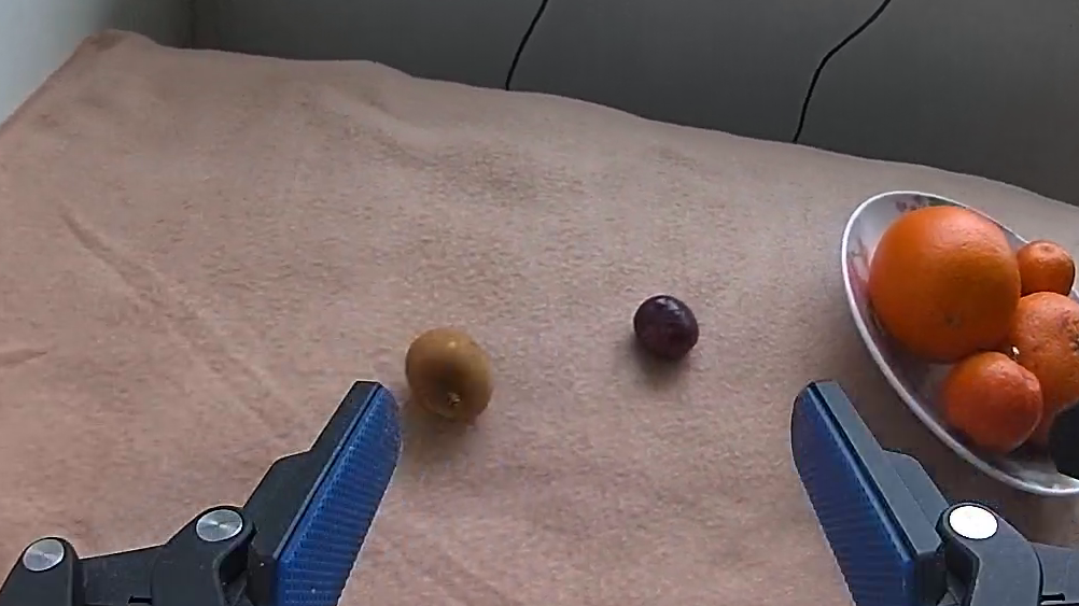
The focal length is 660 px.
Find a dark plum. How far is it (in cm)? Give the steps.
Location: (667, 326)
Edge pixels: (666, 294), (666, 364)
Size in the image = 364 - 294 = 70 px
True size ~ 2.6 cm
Distance from the camera = focal length * true size / size in the image = 660 * 2.6 / 70 = 24.5 cm
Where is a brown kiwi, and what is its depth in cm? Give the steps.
Location: (448, 374)
Edge pixels: (449, 327), (449, 420)
Size in the image = 420 - 327 = 93 px
True size ~ 2.9 cm
Distance from the camera = focal length * true size / size in the image = 660 * 2.9 / 93 = 20.6 cm
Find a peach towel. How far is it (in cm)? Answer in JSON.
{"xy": [177, 277], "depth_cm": 20.8}
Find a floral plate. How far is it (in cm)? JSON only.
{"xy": [862, 324], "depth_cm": 23.7}
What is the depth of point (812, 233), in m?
0.325
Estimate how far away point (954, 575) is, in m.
0.066
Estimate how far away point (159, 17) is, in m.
0.382
